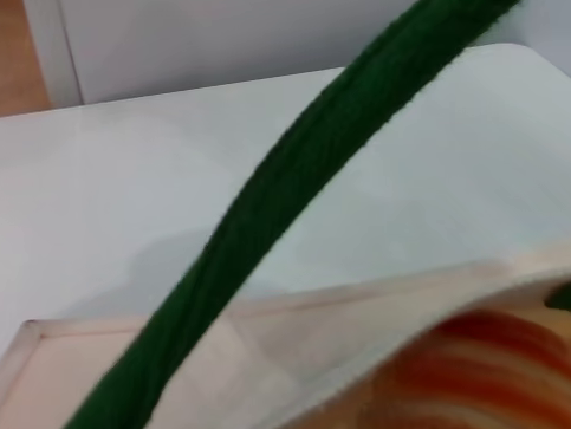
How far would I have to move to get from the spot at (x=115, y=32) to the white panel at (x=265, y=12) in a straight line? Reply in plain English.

The estimated distance from the white panel at (x=265, y=12) to the spot at (x=115, y=32) is 13.9 centimeters.

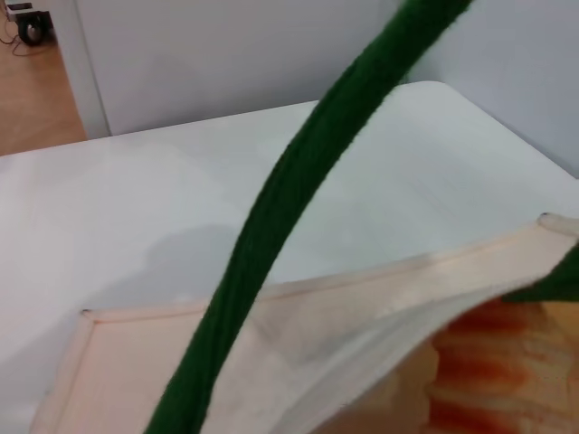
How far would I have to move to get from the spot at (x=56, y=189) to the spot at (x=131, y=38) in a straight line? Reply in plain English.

The estimated distance from the spot at (x=131, y=38) to the spot at (x=56, y=189) is 19.1 centimeters.

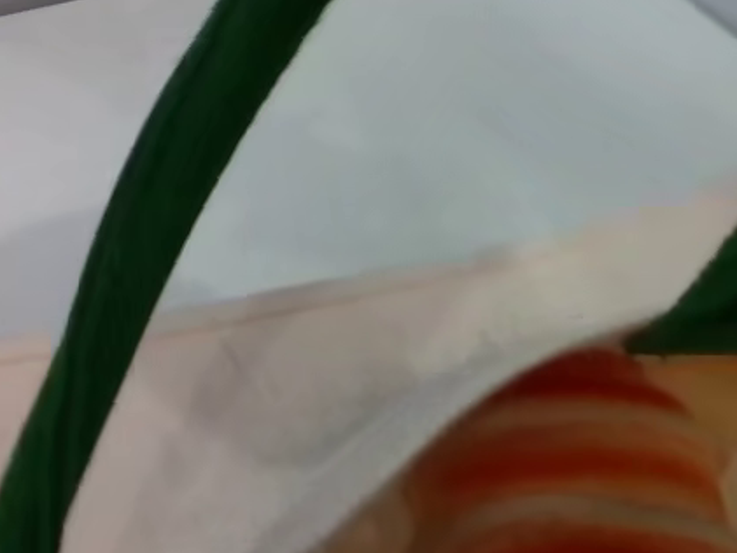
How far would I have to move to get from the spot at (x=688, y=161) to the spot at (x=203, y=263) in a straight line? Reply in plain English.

The estimated distance from the spot at (x=203, y=263) to the spot at (x=688, y=161) is 22.5 centimeters.

